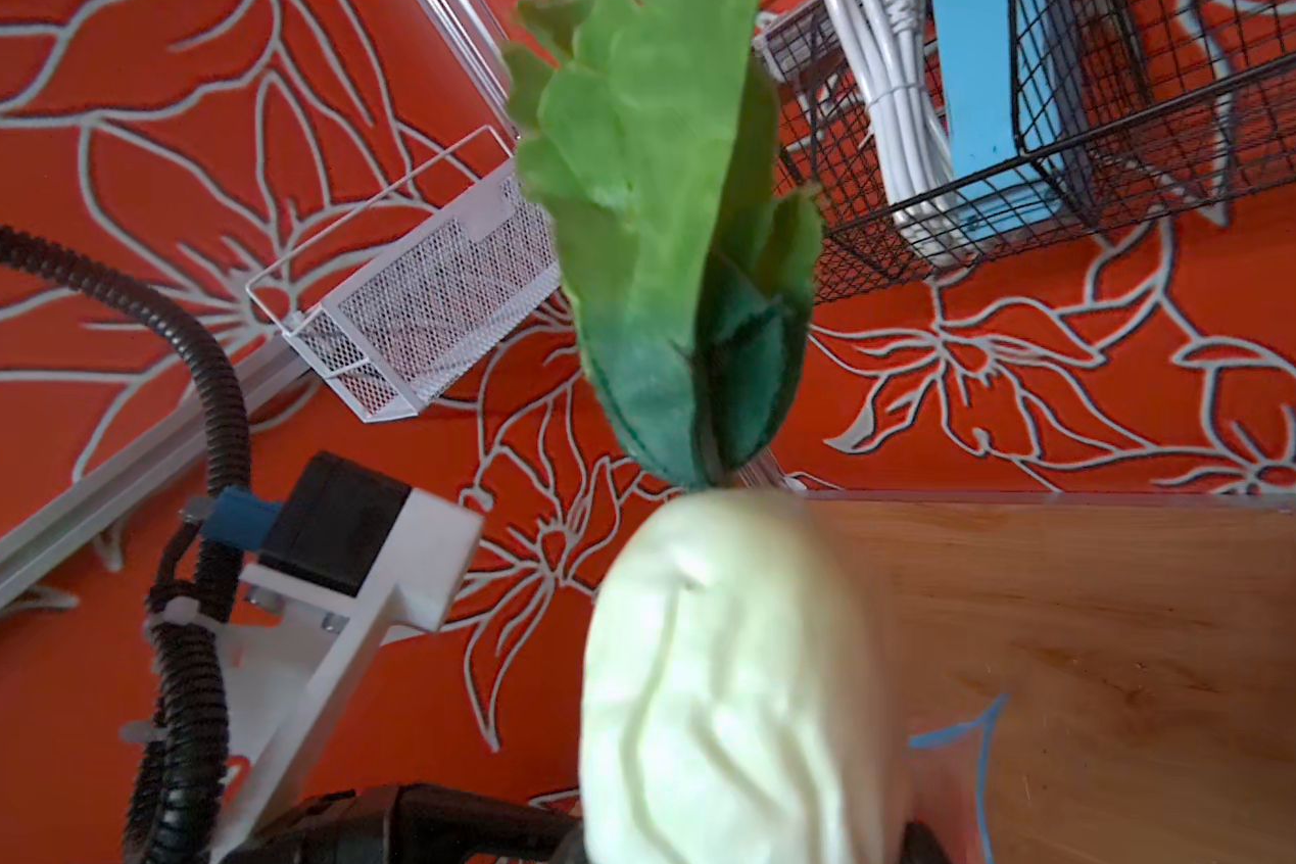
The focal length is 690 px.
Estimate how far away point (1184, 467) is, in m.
0.521
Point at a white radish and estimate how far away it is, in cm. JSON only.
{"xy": [735, 779], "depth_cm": 7.9}
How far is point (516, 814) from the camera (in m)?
0.179
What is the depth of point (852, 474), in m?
0.771
